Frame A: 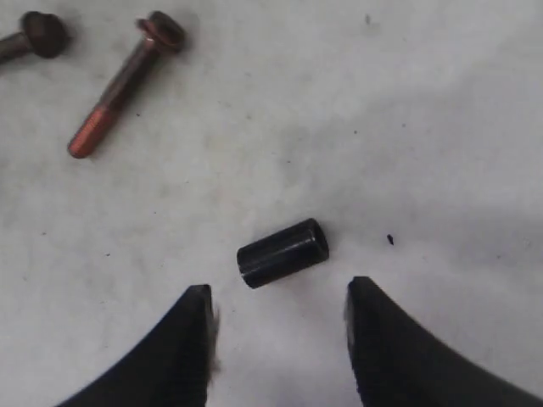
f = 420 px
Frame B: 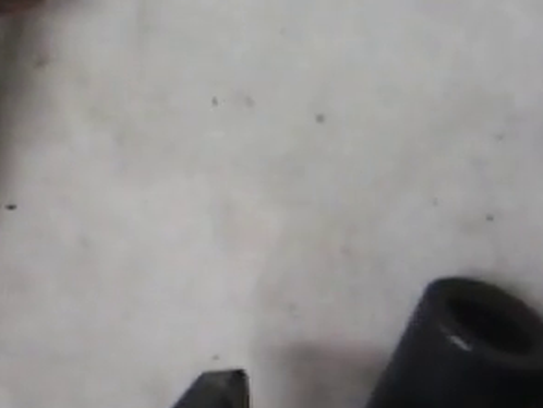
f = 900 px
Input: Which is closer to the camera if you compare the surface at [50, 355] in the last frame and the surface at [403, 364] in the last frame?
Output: The surface at [403, 364] in the last frame.
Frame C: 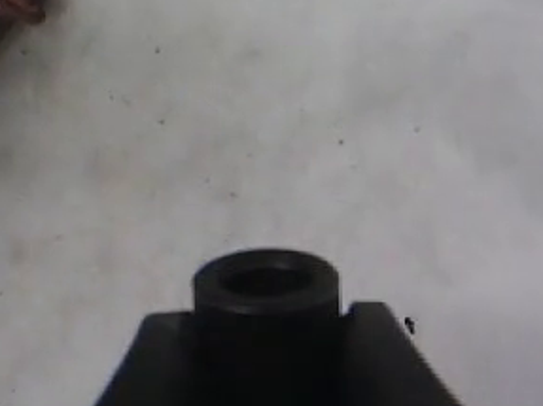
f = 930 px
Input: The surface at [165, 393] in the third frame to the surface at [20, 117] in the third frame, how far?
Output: 0.133m.
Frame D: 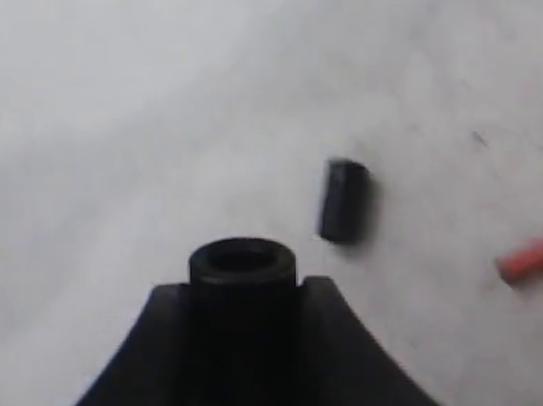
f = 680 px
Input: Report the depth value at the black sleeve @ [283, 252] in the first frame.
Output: 0.146m.
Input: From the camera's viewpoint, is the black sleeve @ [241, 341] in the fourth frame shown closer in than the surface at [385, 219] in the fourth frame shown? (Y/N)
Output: Y.
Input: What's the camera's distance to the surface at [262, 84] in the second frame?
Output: 0.112m.
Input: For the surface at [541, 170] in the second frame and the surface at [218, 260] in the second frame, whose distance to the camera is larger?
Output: The surface at [218, 260] in the second frame.
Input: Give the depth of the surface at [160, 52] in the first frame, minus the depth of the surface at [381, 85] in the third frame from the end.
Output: 0.046m.
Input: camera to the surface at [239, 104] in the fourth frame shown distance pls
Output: 0.351m.
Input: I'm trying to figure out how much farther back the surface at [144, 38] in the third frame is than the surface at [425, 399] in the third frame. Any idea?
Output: 0.109m.
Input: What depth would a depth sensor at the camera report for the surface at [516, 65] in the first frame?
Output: 0.131m.
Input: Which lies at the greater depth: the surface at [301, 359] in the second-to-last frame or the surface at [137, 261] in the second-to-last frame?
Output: The surface at [137, 261] in the second-to-last frame.
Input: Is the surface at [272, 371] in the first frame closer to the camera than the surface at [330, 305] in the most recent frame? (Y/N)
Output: N.
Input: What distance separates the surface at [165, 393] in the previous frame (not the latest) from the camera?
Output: 0.097m.
